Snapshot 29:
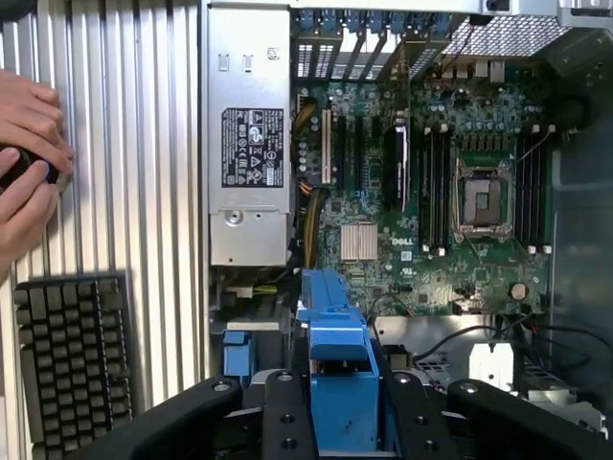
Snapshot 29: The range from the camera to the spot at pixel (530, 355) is 48.3 centimetres.
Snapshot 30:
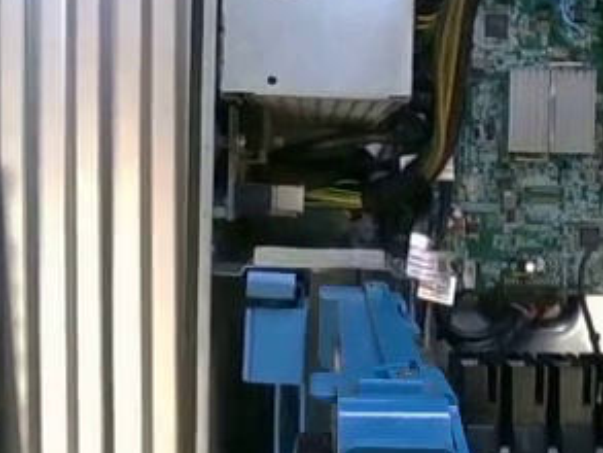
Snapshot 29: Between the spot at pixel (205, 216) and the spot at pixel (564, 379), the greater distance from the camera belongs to the spot at pixel (564, 379).
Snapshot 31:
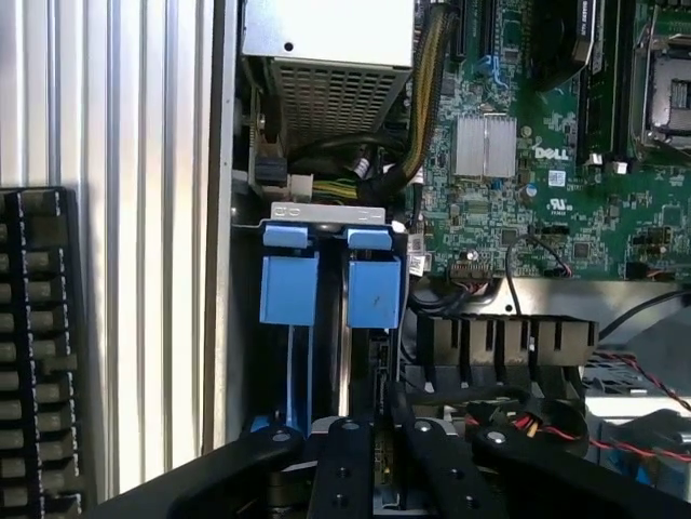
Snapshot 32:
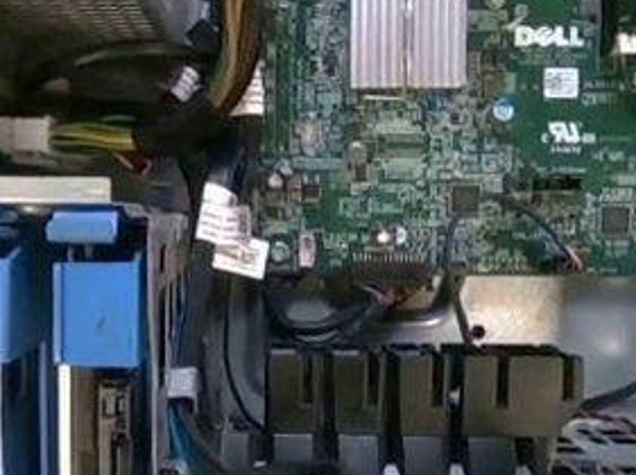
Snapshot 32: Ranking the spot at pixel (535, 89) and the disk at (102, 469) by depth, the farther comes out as the spot at pixel (535, 89).
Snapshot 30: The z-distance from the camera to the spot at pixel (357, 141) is 32.9 centimetres.
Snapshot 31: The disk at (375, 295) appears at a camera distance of 16.8 centimetres.
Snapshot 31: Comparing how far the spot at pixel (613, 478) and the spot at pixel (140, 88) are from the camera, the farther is the spot at pixel (140, 88).
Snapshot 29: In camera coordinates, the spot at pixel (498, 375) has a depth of 39.7 centimetres.
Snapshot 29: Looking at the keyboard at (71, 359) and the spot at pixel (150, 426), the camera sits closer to the spot at pixel (150, 426).
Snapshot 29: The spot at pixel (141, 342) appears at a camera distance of 48.3 centimetres.
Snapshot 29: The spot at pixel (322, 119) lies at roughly 44.7 centimetres from the camera.
